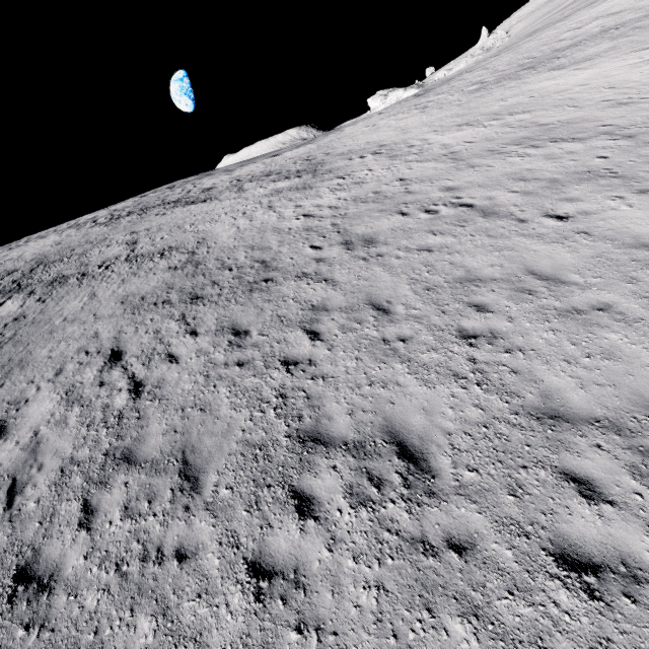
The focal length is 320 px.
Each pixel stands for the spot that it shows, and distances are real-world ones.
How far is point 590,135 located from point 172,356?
17700 mm

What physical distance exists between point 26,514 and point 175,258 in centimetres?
1221

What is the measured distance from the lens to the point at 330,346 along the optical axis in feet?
26.5

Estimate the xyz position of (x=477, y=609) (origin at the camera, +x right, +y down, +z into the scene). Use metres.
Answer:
(1.84, 3.44, 3.91)

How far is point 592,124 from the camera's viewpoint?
1371 cm

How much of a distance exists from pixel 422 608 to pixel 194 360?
24.1ft

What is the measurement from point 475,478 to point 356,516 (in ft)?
6.33

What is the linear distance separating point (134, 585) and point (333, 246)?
34.9 ft

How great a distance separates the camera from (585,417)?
535 cm

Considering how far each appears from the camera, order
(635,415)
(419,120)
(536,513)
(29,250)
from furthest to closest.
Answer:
(29,250), (419,120), (635,415), (536,513)

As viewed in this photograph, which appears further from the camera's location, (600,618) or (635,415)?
(635,415)

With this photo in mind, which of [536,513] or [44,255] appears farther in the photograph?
[44,255]

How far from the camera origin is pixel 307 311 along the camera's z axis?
948cm

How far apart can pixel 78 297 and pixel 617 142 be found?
913 inches

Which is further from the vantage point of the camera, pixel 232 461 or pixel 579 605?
pixel 232 461

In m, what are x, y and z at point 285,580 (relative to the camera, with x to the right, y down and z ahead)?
(-0.55, 3.60, 4.56)

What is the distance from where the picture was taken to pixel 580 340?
6.46 metres

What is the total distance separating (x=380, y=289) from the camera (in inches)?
370

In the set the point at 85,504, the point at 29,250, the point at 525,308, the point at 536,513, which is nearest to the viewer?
the point at 536,513

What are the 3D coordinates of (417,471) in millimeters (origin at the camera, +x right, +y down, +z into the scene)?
(1516, 2394, 5301)

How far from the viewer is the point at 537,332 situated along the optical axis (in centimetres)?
686

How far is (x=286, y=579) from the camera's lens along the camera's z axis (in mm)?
4566

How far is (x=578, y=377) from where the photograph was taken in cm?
589
